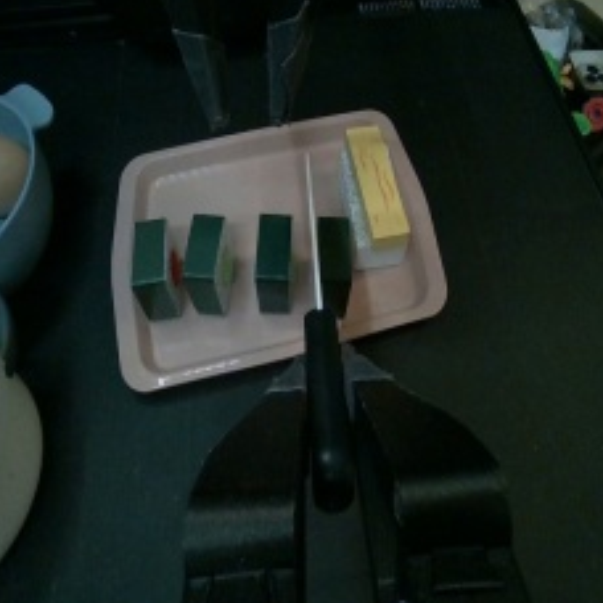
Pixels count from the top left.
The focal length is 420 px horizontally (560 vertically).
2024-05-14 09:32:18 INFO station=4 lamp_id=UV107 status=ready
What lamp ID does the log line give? The lamp ID in the log line is UV107.
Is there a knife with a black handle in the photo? Yes, there is a knife with a black handle.
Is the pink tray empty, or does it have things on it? The pink tray has things on it.
Camera distance of the point at <27, 228>? [mm] A rough figure will do. 268
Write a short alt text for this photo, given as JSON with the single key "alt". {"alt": "A gripper holding a knife above a pink tray of toy food pieces on a dark table"}
